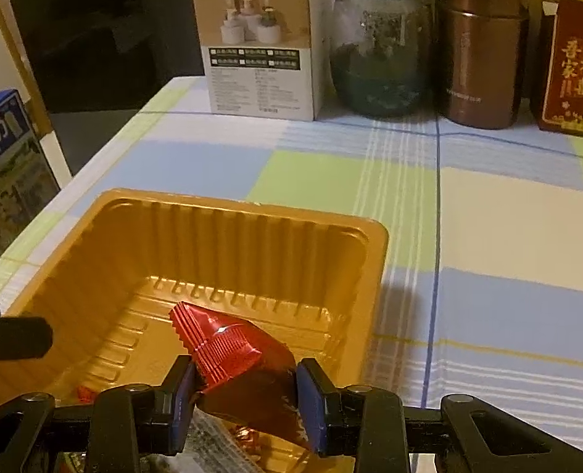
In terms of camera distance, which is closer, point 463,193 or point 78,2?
point 463,193

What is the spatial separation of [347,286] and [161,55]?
631 millimetres

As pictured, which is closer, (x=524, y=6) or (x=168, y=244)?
(x=168, y=244)

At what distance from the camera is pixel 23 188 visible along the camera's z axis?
806 millimetres

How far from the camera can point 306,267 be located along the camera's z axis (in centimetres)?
31.3

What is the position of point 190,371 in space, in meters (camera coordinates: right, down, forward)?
(-0.028, 0.038, 0.123)

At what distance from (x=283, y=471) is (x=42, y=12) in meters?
0.869

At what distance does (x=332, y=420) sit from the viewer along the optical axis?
0.306ft

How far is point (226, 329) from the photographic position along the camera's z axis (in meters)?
0.133

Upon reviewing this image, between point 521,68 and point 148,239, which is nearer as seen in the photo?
point 148,239

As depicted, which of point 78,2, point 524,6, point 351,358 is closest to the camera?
point 351,358

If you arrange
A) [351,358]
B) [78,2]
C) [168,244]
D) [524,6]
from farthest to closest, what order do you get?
[78,2] → [524,6] → [168,244] → [351,358]

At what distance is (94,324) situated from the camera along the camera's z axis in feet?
0.992

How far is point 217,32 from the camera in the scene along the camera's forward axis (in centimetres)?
48.4

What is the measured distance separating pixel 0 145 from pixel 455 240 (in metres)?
0.795

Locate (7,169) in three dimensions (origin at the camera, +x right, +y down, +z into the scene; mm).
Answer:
(-541, -136, 760)

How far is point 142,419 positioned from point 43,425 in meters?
0.022

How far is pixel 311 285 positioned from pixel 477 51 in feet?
1.112

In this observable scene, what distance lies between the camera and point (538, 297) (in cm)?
31.4

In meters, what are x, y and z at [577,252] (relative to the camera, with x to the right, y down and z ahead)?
(0.251, 0.011, 0.346)

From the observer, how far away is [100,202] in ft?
1.059

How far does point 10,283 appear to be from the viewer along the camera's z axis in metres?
0.356
